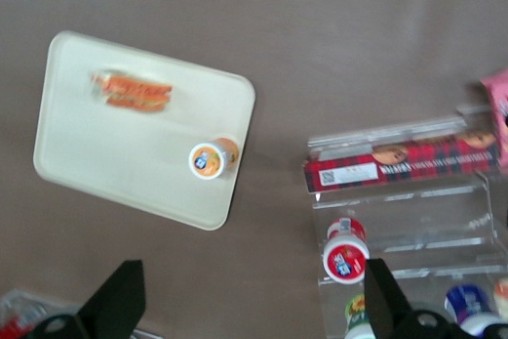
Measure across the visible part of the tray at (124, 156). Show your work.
True size ~ 27.2 cm
Edges: (120, 202), (158, 54)
Apparent size = sqrt((158 - 120)**2 + (202 - 54)**2) = 153 px
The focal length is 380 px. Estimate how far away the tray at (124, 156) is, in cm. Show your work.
Distance = focal length * true size / apparent size = 380 * 27.2 / 153 = 67.6 cm
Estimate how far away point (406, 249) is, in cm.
58.2
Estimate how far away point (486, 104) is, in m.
0.551
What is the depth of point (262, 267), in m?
0.641
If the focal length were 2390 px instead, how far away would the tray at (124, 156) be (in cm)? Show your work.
Distance = focal length * true size / apparent size = 2390 * 27.2 / 153 = 424.9 cm
